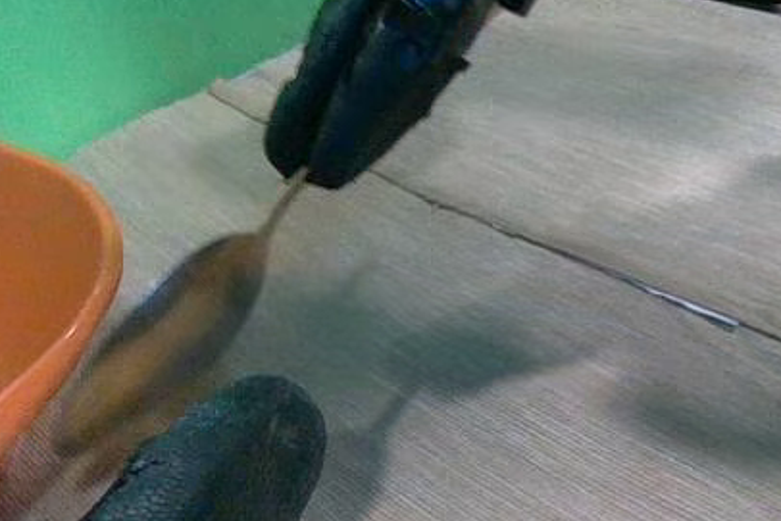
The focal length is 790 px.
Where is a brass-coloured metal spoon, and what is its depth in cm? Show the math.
Position in the image: (191, 318)
Edges: (60, 450), (268, 242)
Size in pixels = sqrt((268 - 60)^2 + (450 - 242)^2) = 294 px
Real size ≈ 10.2 cm
Depth = focal length * real size / size in pixels = 790 * 10.2 / 294 = 27.4 cm
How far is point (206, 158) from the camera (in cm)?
34.1
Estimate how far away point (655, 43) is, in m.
0.385
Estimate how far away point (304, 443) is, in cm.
9.5
